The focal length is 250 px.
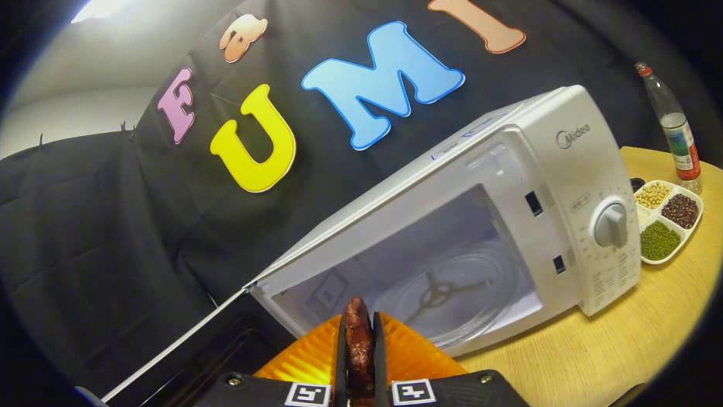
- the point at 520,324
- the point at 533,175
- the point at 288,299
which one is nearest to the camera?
the point at 533,175

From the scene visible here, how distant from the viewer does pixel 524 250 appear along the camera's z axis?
0.626ft

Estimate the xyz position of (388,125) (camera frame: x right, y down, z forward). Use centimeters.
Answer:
(6.7, -22.2, 60.2)

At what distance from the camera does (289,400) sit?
1.97 inches

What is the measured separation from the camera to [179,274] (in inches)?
30.50

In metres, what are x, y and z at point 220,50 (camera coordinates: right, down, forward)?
(-0.533, -0.681, 0.687)

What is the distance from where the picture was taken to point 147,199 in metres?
0.809

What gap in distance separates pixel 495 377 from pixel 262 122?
31.32 inches

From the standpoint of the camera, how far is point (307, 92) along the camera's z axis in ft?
2.086

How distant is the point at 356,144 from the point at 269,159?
0.269m

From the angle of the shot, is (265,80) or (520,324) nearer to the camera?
(520,324)

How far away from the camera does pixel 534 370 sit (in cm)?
15.7

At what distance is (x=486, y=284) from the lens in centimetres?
29.8

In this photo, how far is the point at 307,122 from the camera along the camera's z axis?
0.652m

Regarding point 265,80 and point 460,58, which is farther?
point 265,80

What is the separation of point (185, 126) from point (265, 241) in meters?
0.617

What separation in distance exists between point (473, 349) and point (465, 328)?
0.036 metres

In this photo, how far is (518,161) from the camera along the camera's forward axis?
0.544ft

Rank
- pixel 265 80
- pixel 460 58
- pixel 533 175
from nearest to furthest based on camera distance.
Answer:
pixel 533 175, pixel 460 58, pixel 265 80

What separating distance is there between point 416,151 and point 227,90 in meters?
0.672

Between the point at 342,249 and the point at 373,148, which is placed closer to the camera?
the point at 342,249

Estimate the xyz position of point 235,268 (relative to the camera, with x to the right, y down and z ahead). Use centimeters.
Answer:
(-46.0, 26.6, 82.0)

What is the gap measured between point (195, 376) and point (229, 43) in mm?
1085
